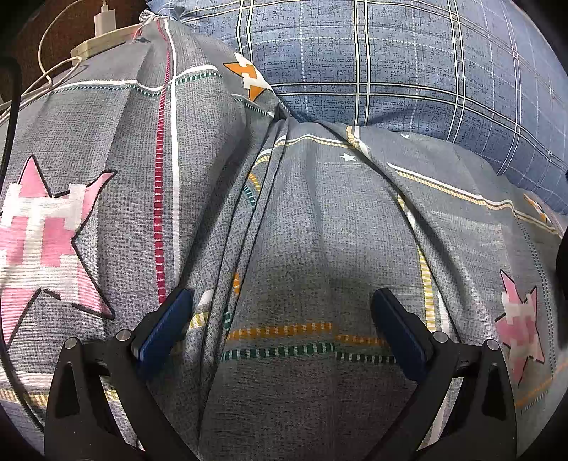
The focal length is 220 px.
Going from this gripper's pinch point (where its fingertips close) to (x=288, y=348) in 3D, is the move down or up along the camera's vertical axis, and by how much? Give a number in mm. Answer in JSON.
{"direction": "down", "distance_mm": 18}

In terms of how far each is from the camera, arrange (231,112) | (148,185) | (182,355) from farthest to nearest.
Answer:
(231,112) > (148,185) > (182,355)

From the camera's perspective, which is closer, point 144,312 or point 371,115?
point 144,312

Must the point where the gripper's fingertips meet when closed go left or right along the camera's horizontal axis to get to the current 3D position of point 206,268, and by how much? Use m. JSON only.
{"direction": "left", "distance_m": 0.037}

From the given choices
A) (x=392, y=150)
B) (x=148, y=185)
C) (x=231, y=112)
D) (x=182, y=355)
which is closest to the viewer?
(x=182, y=355)

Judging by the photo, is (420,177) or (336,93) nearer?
(420,177)

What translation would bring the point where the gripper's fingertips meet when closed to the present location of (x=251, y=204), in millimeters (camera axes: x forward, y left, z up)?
(16, 20, 54)

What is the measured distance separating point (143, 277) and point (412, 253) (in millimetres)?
154

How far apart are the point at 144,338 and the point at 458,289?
166mm

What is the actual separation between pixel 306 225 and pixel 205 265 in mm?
69

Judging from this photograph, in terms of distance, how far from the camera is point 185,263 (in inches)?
4.17

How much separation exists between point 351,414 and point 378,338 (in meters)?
0.042

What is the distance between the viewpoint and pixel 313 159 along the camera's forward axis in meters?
0.198

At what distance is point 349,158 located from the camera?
0.196 metres

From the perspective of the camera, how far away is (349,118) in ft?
0.888

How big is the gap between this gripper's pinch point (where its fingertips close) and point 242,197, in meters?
0.066

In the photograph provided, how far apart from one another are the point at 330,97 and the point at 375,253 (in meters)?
0.234

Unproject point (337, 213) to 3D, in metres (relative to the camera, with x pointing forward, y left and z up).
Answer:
(0.149, -0.039, 0.013)

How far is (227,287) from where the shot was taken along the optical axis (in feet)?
0.355

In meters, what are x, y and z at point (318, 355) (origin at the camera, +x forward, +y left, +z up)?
(0.088, -0.017, -0.056)

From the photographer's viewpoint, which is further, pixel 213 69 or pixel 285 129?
pixel 285 129

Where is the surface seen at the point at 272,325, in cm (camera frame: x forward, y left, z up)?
(9.8, 0.4, -4.4)

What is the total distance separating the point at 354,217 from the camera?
0.147 m

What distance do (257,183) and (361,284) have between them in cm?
10.3

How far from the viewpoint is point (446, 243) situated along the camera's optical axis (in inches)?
4.78

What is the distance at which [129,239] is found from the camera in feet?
0.287

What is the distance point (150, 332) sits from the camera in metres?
0.067
